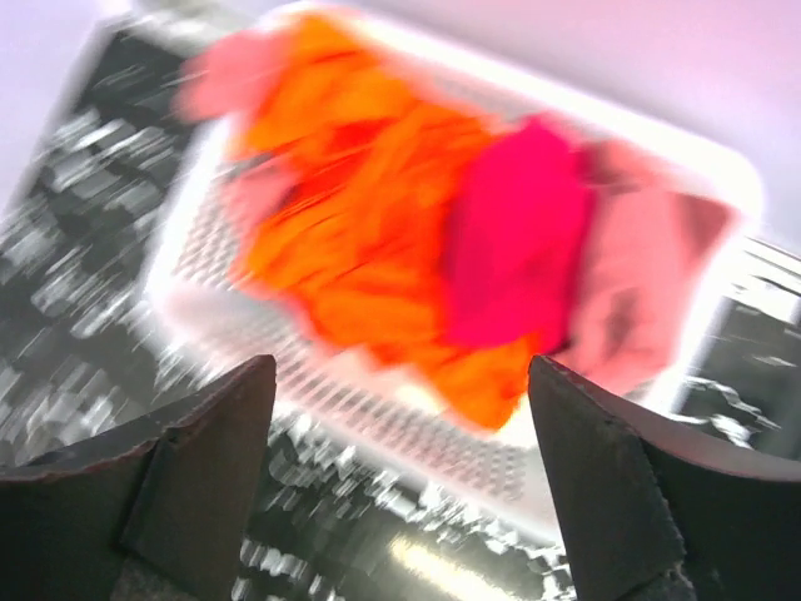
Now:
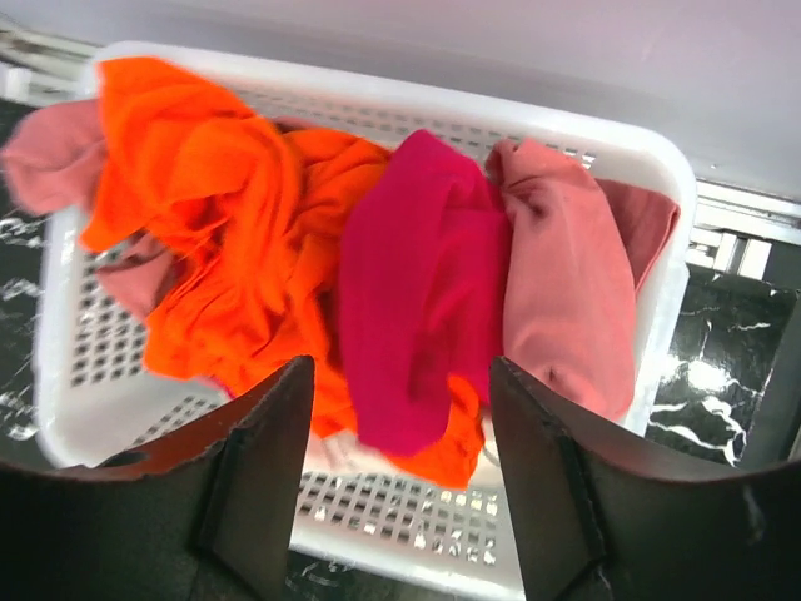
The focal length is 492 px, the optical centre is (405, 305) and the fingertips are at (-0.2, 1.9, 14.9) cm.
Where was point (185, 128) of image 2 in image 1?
[344, 73]
